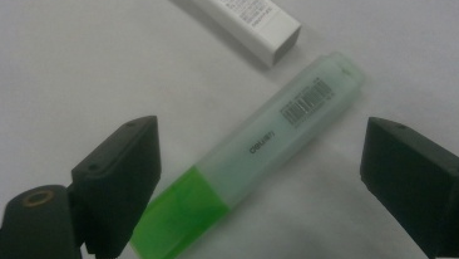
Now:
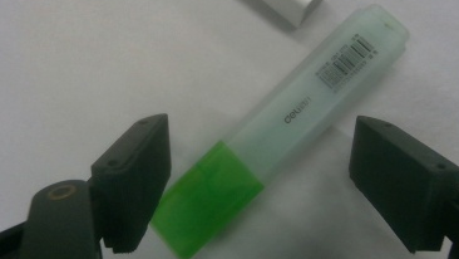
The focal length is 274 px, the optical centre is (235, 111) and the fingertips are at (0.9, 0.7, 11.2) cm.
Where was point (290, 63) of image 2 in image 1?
[263, 99]
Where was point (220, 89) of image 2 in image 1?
[199, 119]
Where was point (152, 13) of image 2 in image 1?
[145, 49]
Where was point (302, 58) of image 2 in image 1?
[272, 95]
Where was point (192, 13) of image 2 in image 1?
[180, 50]
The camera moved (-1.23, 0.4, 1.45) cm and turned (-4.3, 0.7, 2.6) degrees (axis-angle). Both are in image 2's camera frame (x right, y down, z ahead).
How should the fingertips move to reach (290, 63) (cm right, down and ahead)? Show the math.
In image 1: (263, 99)
Lens distortion: small
With the camera's turn undone = (263, 99) rotated by (4.3, -0.7, -2.6) degrees = (259, 77)
Shift in x = 259 - 290 = -31 px
Pixels from centre = 259 - 235 = 24 px
Depth = (focal length * move right - pixels from centre * move ahead) / shift = (274 * (-1.23) - 24 * 1.45) / (-31) = (-337.02 - 34.8) / (-31) = -371.82 / (-31) = 12.0 cm
Right of the camera = (x - centre x) * depth / focal length = (290 - 235) * 12.0 / 274 = 2.4 cm
Down from the camera = (y - centre y) * depth / focal length = (63 - 111) * 12.0 / 274 = -2.1 cm
Offset = (right, down, depth) - fingertips = (2.4, -2.1, 12.0) - (0.9, 0.7, 11.2) = (1.5, -2.8, 0.8) cm
Between the fingers? no
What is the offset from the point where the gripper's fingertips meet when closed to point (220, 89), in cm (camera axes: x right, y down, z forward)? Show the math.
In image 1: (199, 119)
Lens distortion: small
With the camera's turn undone = (199, 119) rotated by (4.3, -0.7, -2.6) degrees = (196, 100)
Shift in x = 196 - 220 = -24 px
Pixels from centre = 196 - 235 = -39 px
Depth = (focal length * move right - pixels from centre * move ahead) / shift = (274 * (-1.23) - (-39) * 1.45) / (-24) = (-337.02 - (-56.55)) / (-24) = -280.47 / (-24) = 11.7 cm
Right of the camera = (x - centre x) * depth / focal length = (220 - 235) * 11.7 / 274 = -0.6 cm
Down from the camera = (y - centre y) * depth / focal length = (89 - 111) * 11.7 / 274 = -0.9 cm
Offset = (right, down, depth) - fingertips = (-0.6, -0.9, 11.7) - (0.9, 0.7, 11.2) = (-1.5, -1.6, 0.5) cm
Between the fingers? maybe
